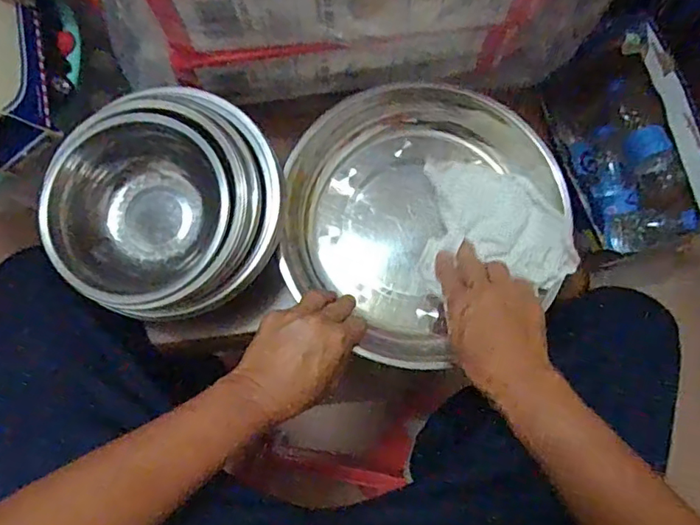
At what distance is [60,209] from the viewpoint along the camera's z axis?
17.25 inches

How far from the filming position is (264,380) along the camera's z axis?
15.91 inches

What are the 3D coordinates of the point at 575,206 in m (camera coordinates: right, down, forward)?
(0.315, -0.078, 0.748)

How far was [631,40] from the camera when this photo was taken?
0.77m

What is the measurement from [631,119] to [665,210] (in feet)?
0.48

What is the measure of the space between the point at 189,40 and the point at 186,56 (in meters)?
0.03

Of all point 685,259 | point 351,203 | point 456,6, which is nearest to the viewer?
point 456,6

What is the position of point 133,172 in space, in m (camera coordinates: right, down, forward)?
(-0.184, -0.076, 0.454)

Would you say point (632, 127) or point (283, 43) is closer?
point (283, 43)

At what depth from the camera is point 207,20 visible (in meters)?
0.43

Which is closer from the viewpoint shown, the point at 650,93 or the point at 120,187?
the point at 120,187

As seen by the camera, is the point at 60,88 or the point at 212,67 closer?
the point at 212,67

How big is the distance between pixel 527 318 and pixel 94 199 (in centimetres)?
37.1

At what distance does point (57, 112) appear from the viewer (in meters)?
0.59

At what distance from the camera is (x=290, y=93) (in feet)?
1.75

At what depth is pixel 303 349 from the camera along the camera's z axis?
0.42 metres

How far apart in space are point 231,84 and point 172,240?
0.545 feet

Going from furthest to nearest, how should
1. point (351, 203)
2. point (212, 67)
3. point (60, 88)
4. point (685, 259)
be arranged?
1. point (685, 259)
2. point (60, 88)
3. point (351, 203)
4. point (212, 67)

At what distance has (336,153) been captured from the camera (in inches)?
20.25

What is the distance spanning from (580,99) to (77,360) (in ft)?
2.59

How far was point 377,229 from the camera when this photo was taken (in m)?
0.54

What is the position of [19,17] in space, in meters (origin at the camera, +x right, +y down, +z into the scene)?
(-0.354, -0.262, 0.574)

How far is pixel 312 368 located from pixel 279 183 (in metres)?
0.16
